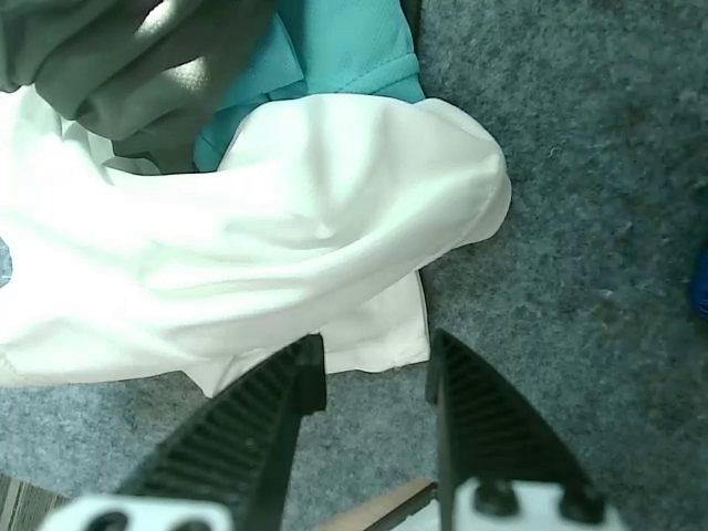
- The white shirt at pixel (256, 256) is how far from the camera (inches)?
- approximately 6.4 inches
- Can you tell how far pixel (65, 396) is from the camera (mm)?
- approximately 262 millimetres
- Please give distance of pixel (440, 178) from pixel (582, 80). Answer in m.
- approximately 0.087 metres
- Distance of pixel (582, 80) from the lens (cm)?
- approximately 21.7 centimetres
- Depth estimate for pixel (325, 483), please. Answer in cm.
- approximately 25.9 centimetres
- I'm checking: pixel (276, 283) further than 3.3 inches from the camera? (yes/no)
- yes
